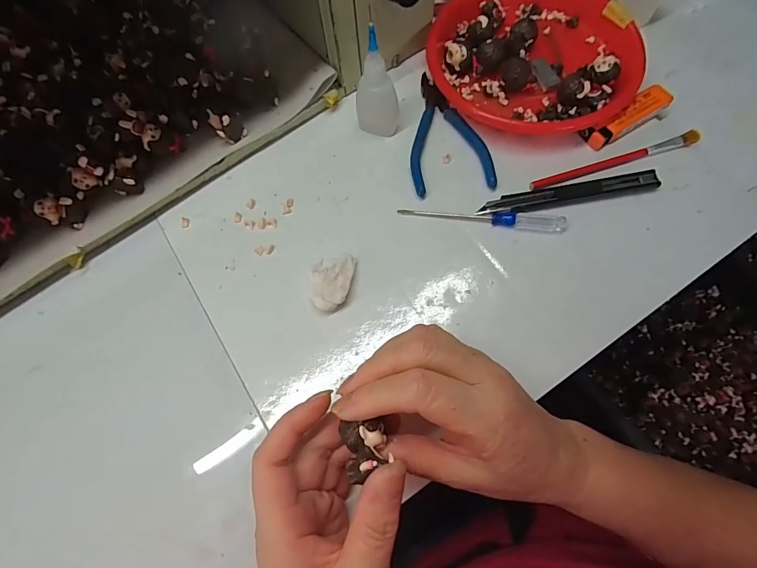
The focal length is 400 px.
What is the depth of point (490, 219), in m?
0.302
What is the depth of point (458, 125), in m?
0.333
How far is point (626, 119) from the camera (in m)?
0.331
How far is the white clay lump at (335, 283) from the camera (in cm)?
29.5
